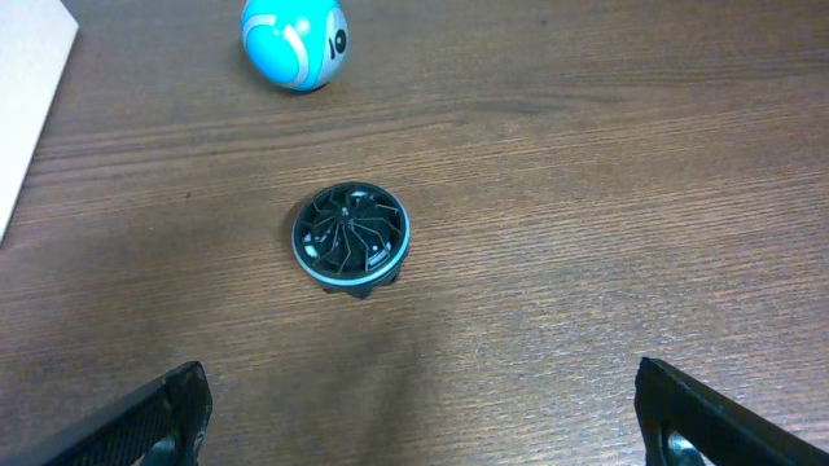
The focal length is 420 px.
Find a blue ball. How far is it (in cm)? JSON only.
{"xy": [294, 30], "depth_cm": 21.9}
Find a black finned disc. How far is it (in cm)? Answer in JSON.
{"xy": [350, 234], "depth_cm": 18.5}
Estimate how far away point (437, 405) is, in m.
0.171
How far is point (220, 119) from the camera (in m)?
0.254
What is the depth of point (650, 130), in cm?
24.3
